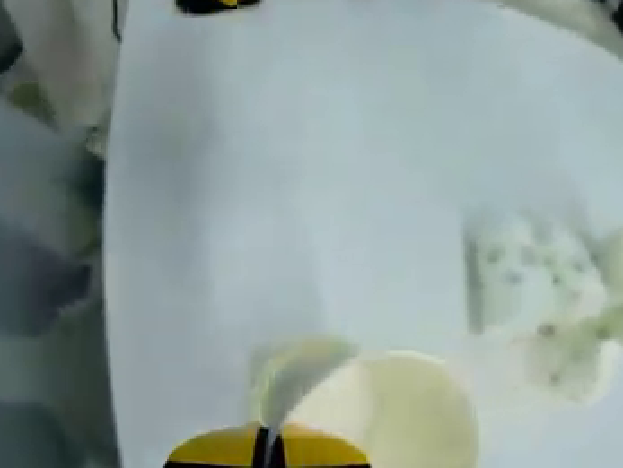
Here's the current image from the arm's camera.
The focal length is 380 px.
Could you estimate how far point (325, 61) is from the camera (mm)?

361 mm

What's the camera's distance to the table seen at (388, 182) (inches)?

12.8 in

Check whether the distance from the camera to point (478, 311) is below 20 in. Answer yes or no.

yes

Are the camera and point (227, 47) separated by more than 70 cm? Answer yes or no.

no

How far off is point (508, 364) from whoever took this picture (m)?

0.293 m

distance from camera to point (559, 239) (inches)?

11.5 in

